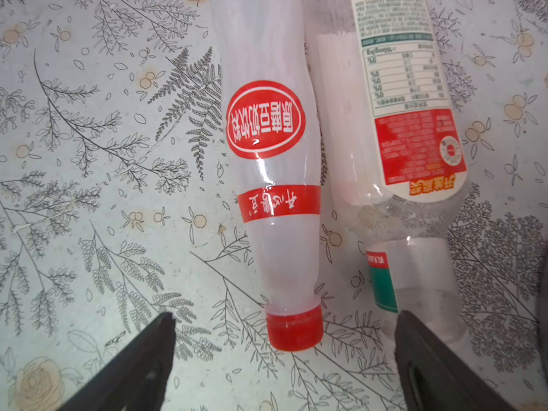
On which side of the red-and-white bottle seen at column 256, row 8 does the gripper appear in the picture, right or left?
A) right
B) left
A
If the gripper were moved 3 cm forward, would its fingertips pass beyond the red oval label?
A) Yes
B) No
B
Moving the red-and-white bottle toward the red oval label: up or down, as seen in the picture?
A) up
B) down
B
